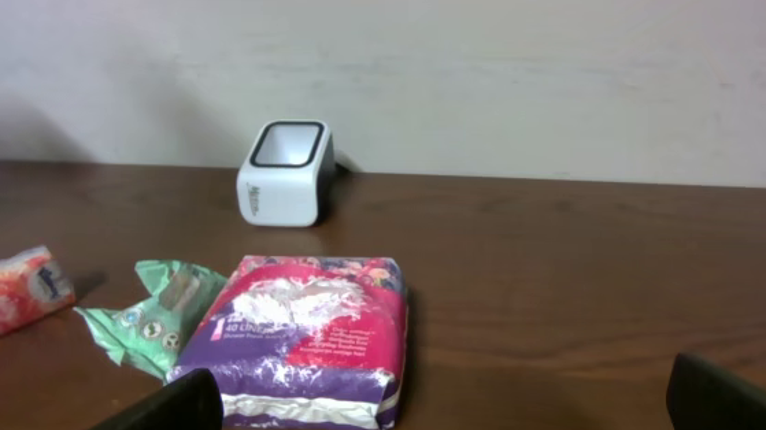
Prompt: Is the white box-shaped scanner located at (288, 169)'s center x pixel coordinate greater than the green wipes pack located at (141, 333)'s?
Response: Yes

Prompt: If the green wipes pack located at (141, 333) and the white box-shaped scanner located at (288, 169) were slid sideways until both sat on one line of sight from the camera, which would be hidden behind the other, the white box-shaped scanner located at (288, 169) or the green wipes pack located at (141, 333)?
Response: The white box-shaped scanner

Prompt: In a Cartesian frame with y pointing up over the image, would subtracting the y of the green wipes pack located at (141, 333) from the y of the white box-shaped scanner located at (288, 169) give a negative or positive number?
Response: Positive

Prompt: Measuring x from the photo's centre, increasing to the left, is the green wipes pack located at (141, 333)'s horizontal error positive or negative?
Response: Positive

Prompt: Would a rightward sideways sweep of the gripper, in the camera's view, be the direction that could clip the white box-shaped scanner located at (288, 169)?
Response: No

